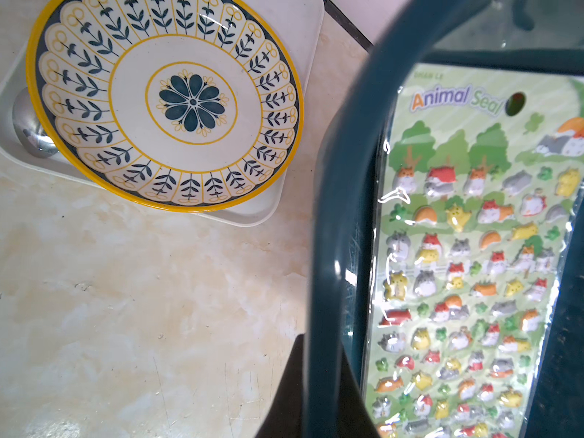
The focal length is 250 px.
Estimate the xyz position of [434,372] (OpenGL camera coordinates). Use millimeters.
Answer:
(72, -73, -120)

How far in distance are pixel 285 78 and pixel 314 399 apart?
26.1 centimetres

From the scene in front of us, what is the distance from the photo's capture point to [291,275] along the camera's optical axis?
25.9 cm

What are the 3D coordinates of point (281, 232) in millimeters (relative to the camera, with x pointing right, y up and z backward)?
(-10, -13, -261)

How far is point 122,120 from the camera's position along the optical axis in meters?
0.217

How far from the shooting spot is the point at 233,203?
0.694ft

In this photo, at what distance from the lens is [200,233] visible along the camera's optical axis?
23.6cm

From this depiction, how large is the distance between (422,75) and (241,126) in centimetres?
19.8

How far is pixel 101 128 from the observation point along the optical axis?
0.683 feet

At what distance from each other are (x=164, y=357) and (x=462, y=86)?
261mm

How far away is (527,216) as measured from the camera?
0.101 meters

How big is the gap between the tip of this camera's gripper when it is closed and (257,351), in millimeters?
164

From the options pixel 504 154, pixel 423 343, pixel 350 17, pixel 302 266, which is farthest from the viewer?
pixel 350 17

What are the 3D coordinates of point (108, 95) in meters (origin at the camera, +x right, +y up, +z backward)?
(-0.150, 0.096, -0.214)

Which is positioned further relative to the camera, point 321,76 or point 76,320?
point 321,76

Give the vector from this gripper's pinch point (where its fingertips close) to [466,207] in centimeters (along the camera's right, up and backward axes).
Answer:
(6.5, 5.3, -0.1)

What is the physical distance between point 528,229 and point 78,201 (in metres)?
0.298

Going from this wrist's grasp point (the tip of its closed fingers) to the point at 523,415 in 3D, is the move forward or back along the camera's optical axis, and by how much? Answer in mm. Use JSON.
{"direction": "forward", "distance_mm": 40}

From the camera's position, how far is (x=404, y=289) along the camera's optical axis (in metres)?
0.106

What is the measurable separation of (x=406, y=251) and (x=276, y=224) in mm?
171

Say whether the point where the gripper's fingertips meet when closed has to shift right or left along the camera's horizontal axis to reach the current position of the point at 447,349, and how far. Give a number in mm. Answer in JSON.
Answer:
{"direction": "right", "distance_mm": 69}

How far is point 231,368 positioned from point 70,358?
0.384ft

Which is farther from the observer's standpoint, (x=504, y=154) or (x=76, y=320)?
(x=76, y=320)

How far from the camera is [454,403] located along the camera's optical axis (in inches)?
5.00

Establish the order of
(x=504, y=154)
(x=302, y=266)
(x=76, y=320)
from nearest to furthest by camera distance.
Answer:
1. (x=504, y=154)
2. (x=76, y=320)
3. (x=302, y=266)

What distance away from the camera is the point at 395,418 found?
127 mm

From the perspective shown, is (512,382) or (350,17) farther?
(350,17)
